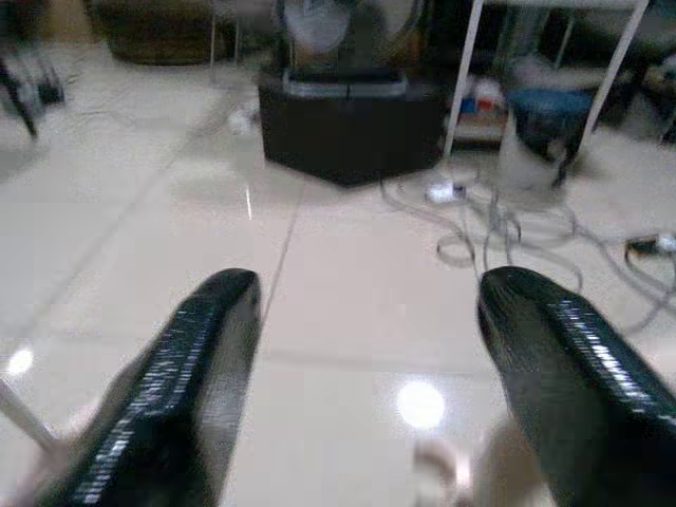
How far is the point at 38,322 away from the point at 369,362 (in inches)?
31.34

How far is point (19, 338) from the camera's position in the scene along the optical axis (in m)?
0.99

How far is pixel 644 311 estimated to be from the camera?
3.551ft

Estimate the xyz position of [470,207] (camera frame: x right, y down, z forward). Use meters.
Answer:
(0.451, -0.156, 1.429)

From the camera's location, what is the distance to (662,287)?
1.15 meters

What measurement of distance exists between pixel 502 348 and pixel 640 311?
1245 millimetres

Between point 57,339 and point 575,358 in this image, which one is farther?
point 57,339

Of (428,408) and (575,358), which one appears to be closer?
(575,358)

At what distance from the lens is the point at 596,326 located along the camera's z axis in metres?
0.07

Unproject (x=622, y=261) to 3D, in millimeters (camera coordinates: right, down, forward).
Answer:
(832, 20, 1232)

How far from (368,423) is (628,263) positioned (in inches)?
36.17

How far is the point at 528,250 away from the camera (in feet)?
4.14

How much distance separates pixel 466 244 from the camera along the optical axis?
127.7 centimetres

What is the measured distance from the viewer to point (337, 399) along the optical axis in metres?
0.89

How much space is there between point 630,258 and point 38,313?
1.61m

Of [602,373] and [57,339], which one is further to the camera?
[57,339]

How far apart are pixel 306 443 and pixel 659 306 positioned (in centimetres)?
95.9

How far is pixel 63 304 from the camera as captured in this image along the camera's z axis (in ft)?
3.52

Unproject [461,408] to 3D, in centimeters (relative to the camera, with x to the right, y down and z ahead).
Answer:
(25.8, 31.8, 88.0)

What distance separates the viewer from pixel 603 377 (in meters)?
0.06

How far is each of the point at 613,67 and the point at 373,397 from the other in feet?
4.61
